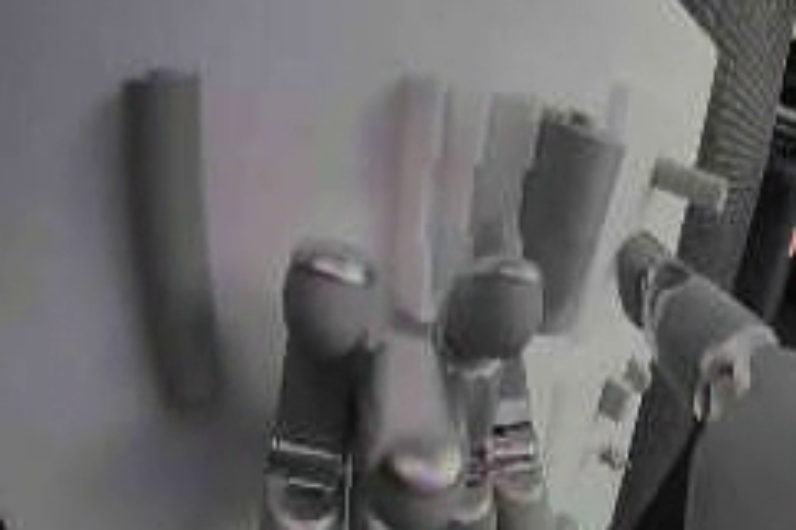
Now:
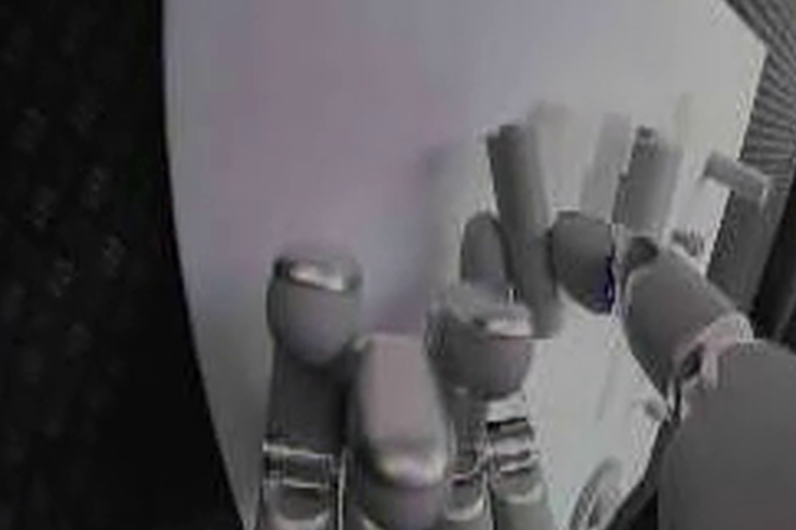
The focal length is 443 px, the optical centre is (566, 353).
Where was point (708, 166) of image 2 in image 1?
[657, 171]
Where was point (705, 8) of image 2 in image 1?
out of view
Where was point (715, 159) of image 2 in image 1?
[665, 165]
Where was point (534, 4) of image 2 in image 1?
out of view
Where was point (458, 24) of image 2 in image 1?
out of view
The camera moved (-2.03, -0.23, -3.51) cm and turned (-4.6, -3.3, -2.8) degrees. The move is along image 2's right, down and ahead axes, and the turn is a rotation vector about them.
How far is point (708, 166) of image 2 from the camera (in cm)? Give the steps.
In image 1: (657, 171)
Lens distortion: too large to triangulate
Depth ≈ 27.7 cm
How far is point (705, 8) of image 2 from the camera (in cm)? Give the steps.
In image 1: out of view, so can't triangulate
Depth ≈ 21.5 cm
